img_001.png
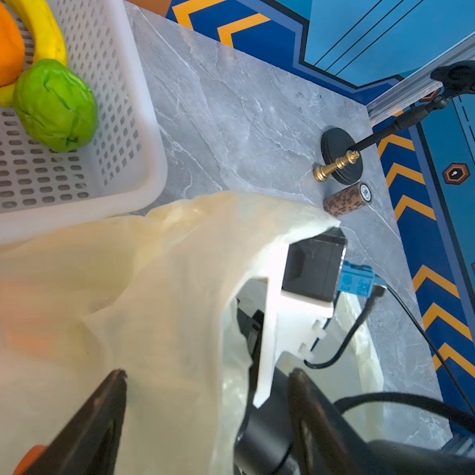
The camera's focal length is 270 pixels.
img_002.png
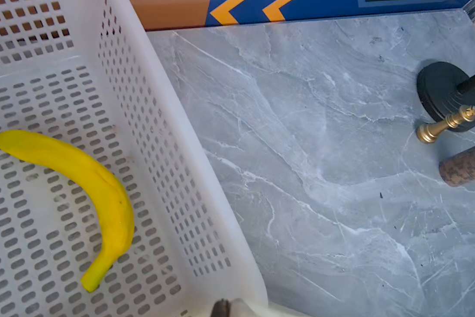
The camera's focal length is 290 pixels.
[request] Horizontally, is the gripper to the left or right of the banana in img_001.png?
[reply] right
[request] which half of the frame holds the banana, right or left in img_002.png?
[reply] left
